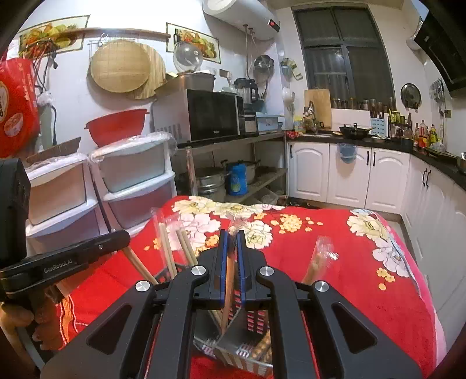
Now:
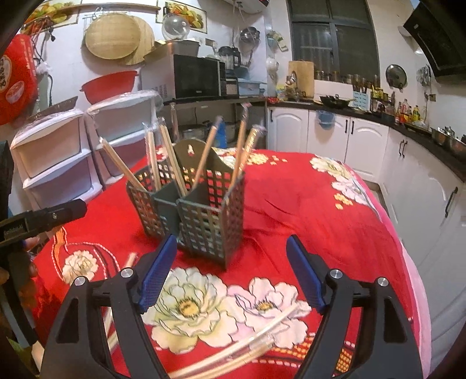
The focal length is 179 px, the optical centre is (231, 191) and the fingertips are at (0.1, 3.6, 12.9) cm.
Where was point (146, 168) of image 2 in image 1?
[163, 272]
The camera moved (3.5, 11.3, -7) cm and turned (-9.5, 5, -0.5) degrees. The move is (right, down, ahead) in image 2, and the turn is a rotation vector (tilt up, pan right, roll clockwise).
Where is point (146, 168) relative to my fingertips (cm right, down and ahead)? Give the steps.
In image 1: (163, 272)
Lens distortion: too large to triangulate
Depth by eye ≈ 28.3 cm
Right of the camera ≈ -14.6 cm
Down from the camera ≈ -4.1 cm
From the fingertips = (right, down, depth) − fingertips = (-14.6, -4.1, 28.3) − (0.1, 3.6, 12.9) = (-14.7, -7.7, 15.4) cm
Between the fingers? no
